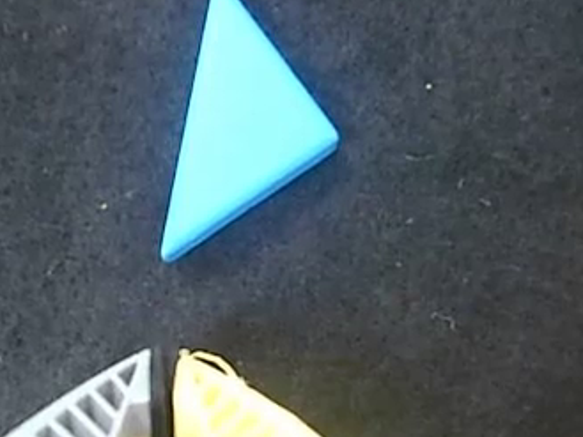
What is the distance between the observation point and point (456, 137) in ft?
0.45

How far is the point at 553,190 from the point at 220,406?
64mm

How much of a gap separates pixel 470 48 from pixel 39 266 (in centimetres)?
8.0

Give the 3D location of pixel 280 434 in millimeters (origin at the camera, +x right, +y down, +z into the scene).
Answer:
(-1, 29, 107)

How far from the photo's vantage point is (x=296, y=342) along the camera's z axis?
132mm

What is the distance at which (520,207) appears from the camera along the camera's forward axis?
0.14 m

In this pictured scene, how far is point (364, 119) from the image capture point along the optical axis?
0.14m

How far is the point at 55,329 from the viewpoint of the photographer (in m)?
0.13

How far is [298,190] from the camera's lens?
0.14 metres

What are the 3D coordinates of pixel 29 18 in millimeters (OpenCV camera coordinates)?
(-45, -35, 137)

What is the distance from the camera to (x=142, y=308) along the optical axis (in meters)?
0.13

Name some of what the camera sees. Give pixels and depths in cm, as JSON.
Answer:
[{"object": "blue triangle", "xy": [243, 131], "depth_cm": 12.7}]

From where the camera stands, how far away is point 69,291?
132 millimetres

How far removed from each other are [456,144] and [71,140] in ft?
0.21

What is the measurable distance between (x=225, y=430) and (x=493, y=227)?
56 mm
